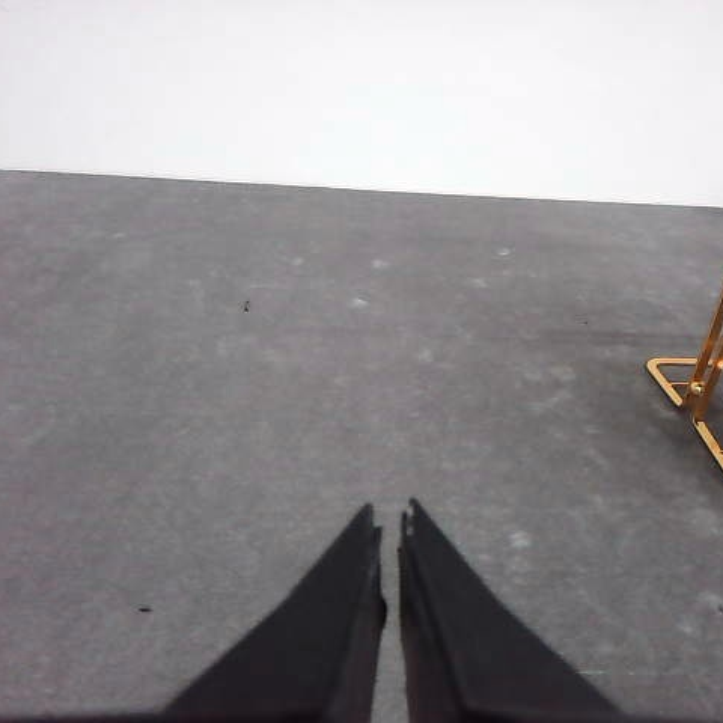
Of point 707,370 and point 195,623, point 195,623 is lower.
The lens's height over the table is 212 mm.
